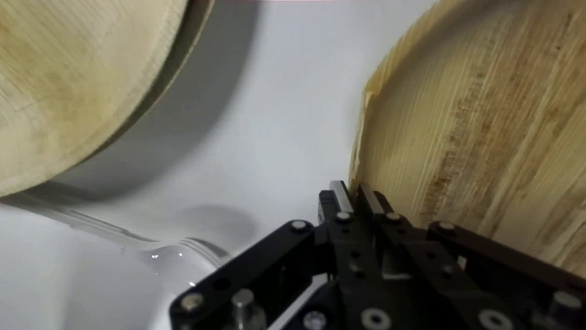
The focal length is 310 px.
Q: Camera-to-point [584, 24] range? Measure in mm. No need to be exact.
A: 147 millimeters
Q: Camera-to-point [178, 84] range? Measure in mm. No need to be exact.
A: 166 millimeters
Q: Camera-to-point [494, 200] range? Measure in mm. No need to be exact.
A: 181 millimeters
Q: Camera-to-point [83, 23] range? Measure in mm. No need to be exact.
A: 134 millimeters
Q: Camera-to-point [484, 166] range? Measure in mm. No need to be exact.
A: 174 millimeters
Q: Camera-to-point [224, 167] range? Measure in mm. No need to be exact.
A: 187 millimeters
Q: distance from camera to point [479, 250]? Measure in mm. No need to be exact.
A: 108 millimeters
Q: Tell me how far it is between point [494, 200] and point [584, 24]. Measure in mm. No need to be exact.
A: 95 millimeters
